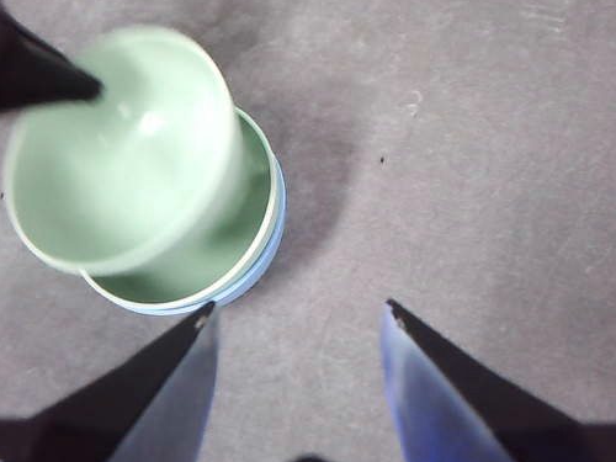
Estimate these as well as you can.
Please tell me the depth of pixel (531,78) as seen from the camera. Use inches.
15.3 inches.
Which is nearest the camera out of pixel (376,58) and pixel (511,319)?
Pixel (511,319).
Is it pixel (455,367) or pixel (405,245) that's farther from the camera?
Pixel (405,245).
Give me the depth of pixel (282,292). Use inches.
14.4 inches.
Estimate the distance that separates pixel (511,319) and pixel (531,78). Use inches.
6.8 inches.
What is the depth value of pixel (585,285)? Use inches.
13.1 inches.
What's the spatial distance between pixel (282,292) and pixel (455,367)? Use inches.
10.7 inches.
